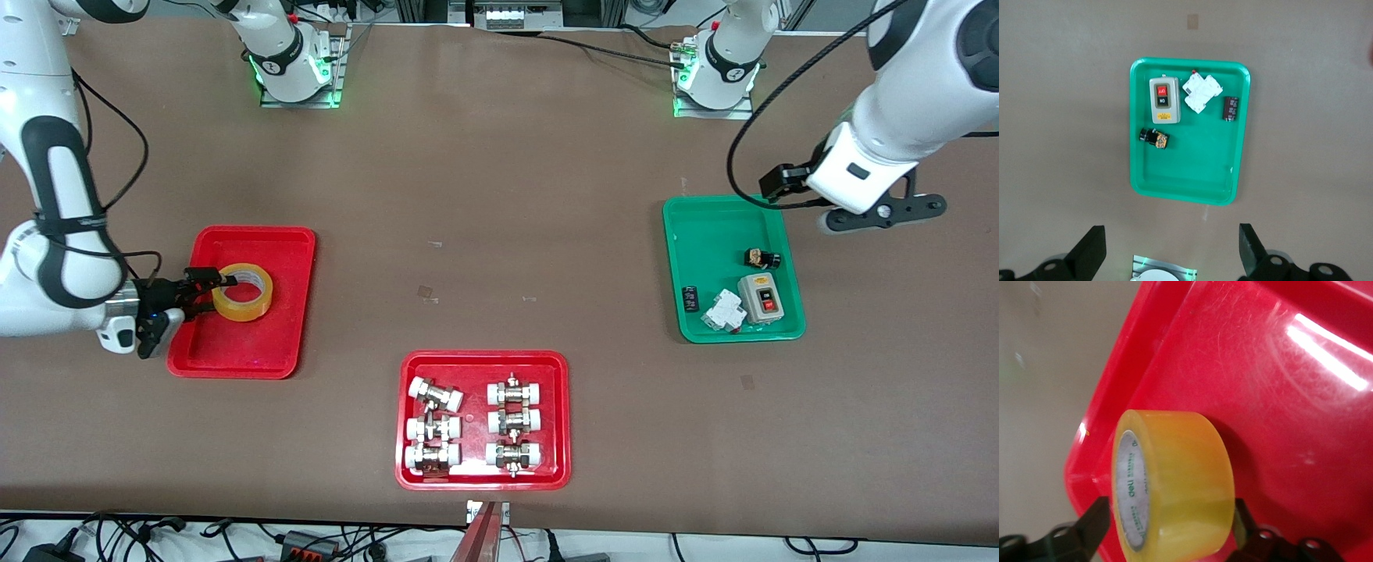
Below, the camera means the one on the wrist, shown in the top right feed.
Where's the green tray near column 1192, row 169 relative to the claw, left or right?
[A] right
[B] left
A
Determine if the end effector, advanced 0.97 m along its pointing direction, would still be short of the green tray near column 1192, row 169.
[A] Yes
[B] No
B
